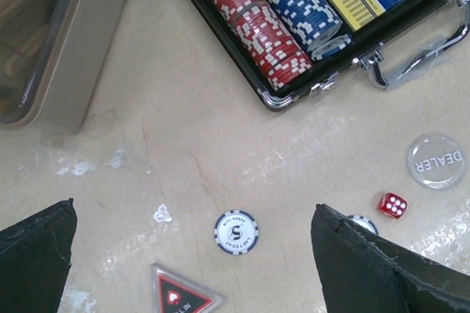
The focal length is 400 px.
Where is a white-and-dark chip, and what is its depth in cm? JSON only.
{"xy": [235, 232], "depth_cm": 35.7}
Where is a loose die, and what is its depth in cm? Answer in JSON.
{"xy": [393, 205], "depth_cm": 34.1}
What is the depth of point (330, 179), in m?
0.36
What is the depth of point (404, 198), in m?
0.35
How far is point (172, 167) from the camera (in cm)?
37.2
